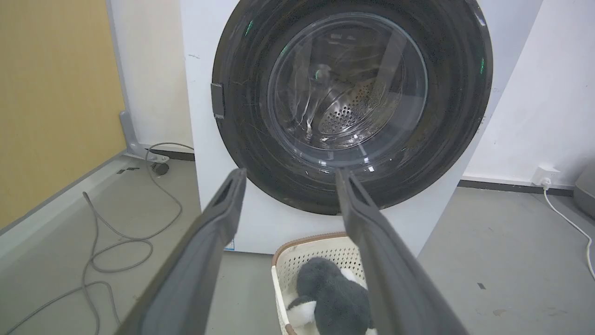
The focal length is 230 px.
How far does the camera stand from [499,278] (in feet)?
2.254

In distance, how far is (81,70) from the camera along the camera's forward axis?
0.745m

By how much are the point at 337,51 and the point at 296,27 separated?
0.093 m

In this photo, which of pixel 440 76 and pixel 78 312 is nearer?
pixel 440 76

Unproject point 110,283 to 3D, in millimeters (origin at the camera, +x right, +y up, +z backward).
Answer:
(-482, -313, -568)

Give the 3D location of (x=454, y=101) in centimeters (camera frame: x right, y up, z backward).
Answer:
(29.0, 11.2, -40.5)

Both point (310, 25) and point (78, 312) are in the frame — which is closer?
point (310, 25)

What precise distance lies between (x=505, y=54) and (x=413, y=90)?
0.164 metres

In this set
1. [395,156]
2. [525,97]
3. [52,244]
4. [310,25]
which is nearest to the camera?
[310,25]

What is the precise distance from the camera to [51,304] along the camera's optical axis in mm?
499

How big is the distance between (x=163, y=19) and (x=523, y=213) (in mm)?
1745

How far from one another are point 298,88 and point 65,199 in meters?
0.907

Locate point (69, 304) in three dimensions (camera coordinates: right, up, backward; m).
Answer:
(-0.545, -0.340, -0.507)

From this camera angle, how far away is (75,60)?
2.363ft

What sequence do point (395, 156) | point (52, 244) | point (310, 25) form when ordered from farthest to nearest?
point (52, 244)
point (395, 156)
point (310, 25)

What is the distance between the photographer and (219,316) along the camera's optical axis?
1.740 ft

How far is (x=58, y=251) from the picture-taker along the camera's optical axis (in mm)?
625

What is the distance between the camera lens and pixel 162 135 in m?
1.075

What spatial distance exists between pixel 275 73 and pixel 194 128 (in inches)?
7.98

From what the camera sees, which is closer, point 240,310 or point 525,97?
point 240,310

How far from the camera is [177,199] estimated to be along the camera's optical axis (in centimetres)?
87.4

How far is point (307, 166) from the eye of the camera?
1.703ft

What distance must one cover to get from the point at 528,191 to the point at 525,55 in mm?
731
